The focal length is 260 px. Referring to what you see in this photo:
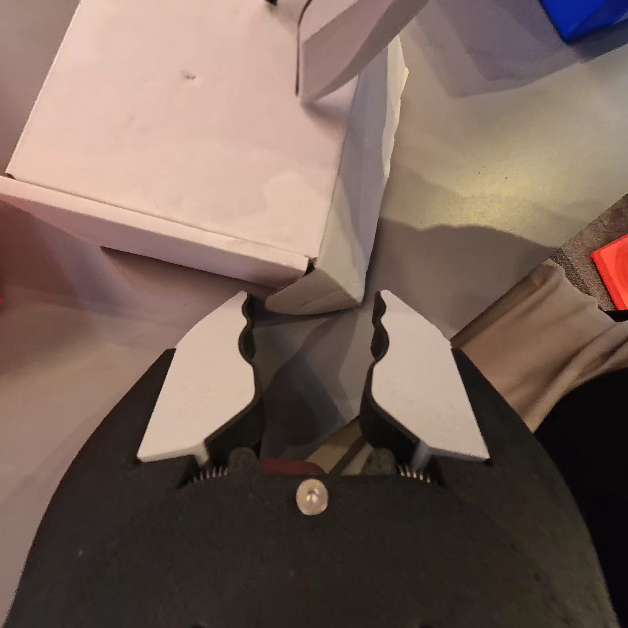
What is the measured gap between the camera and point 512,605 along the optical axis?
0.038 metres

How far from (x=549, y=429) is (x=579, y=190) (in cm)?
17.6

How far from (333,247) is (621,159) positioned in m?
0.269

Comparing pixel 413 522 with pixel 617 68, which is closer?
pixel 413 522

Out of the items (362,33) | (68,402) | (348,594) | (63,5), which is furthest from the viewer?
(63,5)

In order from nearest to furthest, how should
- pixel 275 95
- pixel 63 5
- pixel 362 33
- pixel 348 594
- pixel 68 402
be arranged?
pixel 348 594, pixel 362 33, pixel 275 95, pixel 68 402, pixel 63 5

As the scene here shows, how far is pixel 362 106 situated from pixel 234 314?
0.109m

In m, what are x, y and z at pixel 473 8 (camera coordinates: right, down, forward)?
(0.121, -0.231, 0.199)

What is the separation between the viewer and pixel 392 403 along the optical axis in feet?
0.232

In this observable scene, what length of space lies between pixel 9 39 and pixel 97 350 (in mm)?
173

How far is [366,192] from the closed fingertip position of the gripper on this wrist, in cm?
5.9

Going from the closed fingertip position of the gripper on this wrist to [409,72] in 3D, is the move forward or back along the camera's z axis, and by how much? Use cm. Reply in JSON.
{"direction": "forward", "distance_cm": 4.0}

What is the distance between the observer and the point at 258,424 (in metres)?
0.074

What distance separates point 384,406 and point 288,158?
9.6 centimetres

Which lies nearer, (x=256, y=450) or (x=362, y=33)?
(x=362, y=33)

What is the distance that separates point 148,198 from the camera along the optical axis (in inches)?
3.60

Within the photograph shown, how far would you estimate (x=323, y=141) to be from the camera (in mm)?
106

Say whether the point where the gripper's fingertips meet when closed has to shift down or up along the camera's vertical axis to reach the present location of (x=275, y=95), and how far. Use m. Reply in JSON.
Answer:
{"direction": "up", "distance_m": 0.076}

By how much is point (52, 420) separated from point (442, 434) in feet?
0.541

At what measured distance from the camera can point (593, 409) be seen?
0.151 meters

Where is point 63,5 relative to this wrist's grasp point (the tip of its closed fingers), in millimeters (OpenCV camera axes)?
(-139, -161, 4)

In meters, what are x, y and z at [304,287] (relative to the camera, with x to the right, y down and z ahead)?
(-0.004, -0.012, 0.114)

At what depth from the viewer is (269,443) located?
0.452 ft

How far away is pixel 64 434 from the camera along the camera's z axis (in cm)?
12.3

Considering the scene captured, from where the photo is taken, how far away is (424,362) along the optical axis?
0.274ft

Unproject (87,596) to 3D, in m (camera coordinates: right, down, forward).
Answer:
(-0.033, 0.041, 0.038)
